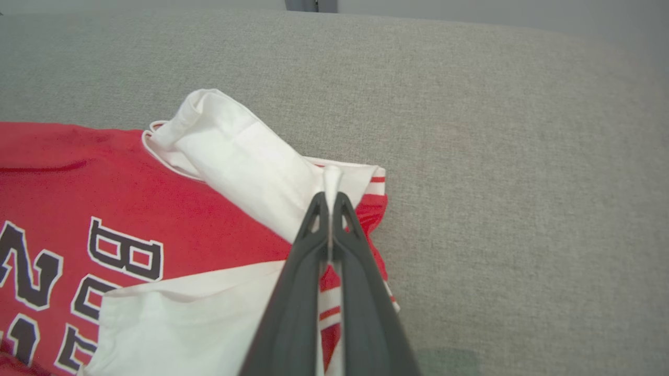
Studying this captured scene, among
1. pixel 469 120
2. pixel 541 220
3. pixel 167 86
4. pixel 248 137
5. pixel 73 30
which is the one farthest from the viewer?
pixel 73 30

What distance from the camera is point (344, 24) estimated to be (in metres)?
0.257

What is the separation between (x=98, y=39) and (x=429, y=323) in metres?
0.419

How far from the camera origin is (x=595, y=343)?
0.450ft

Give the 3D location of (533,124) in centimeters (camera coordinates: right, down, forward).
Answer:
(15.4, -4.7, 19.2)

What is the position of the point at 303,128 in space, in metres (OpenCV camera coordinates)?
(-0.023, -0.044, 0.198)

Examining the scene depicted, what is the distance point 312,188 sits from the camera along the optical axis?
0.127m

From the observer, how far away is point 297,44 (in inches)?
9.57

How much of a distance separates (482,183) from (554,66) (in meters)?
0.146

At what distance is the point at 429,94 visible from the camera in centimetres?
20.7

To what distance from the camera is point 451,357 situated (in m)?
0.139

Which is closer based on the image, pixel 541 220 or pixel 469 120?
pixel 541 220

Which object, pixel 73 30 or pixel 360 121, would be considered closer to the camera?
pixel 360 121

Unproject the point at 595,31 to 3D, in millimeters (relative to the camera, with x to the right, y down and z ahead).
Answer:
(473, -278, 433)

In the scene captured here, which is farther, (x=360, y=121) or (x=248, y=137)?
(x=360, y=121)

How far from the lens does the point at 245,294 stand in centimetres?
14.6

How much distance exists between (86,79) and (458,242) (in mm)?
358

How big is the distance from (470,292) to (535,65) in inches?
8.13

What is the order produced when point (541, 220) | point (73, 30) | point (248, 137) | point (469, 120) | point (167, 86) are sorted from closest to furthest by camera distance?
1. point (248, 137)
2. point (541, 220)
3. point (469, 120)
4. point (167, 86)
5. point (73, 30)

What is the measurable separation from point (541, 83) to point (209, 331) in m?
0.304

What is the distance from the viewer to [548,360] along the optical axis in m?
0.136

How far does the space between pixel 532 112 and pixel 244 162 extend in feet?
0.713

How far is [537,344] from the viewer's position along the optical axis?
0.139m
